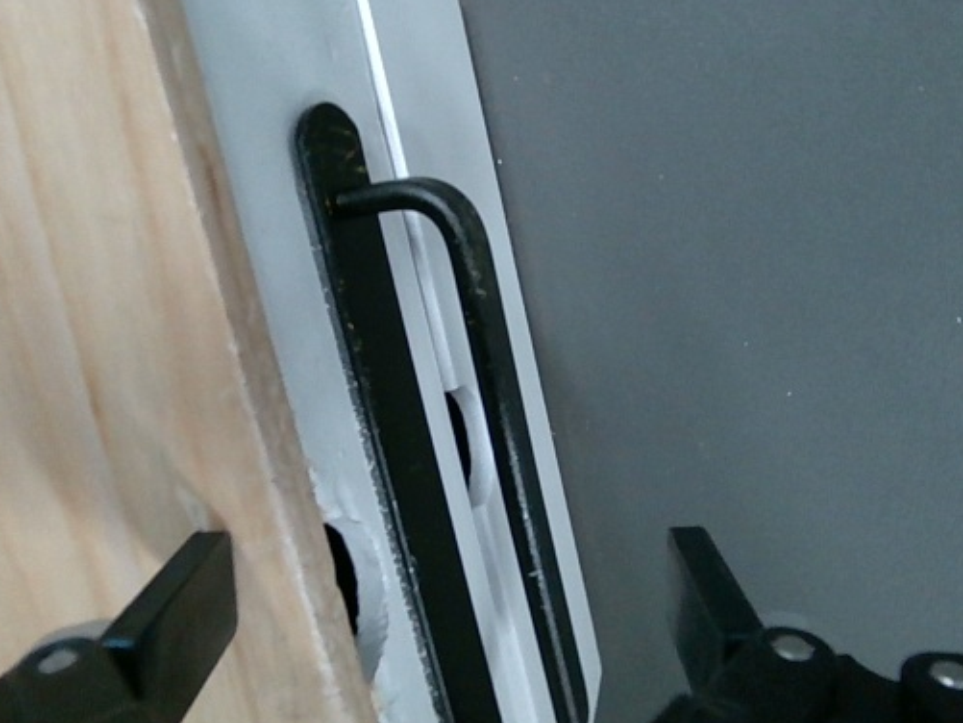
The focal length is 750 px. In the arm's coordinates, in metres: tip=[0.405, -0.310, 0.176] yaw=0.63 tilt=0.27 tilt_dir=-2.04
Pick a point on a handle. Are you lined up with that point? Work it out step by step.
Handle: pixel (346, 202)
Going straight down, the gripper lands at: (574, 347)
Gap right in the picture ≈ -0.028 m
Gap up in the picture ≈ 0.081 m
Picture right, in the arm's axes = (cos(yaw), sin(yaw)) = (cos(0.63), sin(0.63)) = (0.808, 0.589)
Picture up, in the arm's axes = (-sin(yaw), cos(yaw)) = (-0.589, 0.808)
Move = gap right · picture right + gap up · picture up = -0.028 · (0.808, 0.589) + 0.081 · (-0.589, 0.808) = (-0.070, 0.049) m
Goal = tip + move = (0.405, -0.310) + (-0.070, 0.049) = (0.335, -0.261) m
Length of the move = √((-0.070)² + 0.049²) = 0.085 m
Lined up (within 0.02 m)? 0.085 ≥ 0.02, so no
